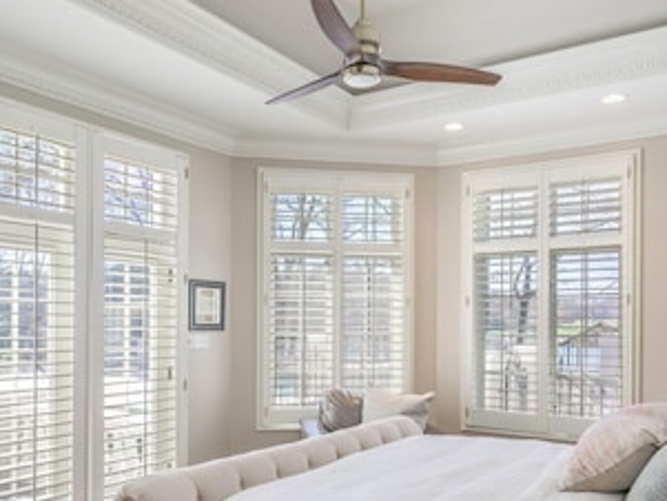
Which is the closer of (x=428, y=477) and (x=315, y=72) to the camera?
(x=428, y=477)

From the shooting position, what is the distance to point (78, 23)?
324 centimetres

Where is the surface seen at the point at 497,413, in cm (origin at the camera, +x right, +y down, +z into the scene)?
(128, 129, 495)

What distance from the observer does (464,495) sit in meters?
2.03

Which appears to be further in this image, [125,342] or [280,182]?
[280,182]

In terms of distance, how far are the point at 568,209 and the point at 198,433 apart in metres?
3.22

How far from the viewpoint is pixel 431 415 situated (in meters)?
5.18

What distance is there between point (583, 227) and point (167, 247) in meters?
3.01

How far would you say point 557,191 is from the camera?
16.3 ft

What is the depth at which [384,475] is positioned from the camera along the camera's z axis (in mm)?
2290

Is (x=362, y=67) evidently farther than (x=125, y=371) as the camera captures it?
No

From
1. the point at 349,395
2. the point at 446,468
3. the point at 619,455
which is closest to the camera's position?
the point at 619,455

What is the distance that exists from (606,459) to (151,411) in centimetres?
313

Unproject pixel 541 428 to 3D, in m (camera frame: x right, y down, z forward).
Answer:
(1.55, 1.35, 4.73)

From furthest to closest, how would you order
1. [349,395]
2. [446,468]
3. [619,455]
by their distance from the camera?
[349,395] → [446,468] → [619,455]

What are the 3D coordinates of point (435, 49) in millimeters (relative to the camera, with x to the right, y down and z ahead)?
(718, -1410, 4866)

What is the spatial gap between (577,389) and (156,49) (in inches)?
143

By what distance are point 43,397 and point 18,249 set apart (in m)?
0.85

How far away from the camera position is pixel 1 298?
3379 mm

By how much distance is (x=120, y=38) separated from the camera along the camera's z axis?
3.42 meters

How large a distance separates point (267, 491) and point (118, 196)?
8.73ft

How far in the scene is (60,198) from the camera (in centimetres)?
375

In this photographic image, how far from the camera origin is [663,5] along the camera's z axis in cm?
410
